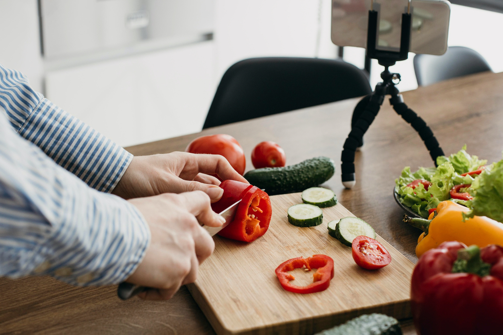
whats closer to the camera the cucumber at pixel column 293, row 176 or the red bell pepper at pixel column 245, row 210 the red bell pepper
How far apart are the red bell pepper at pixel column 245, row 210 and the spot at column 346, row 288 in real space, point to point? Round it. 15 centimetres
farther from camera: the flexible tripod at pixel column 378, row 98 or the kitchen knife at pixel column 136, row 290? the flexible tripod
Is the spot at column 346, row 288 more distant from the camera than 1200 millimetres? no
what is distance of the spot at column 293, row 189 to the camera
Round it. 97 centimetres
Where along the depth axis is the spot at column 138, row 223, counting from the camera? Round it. 65 centimetres
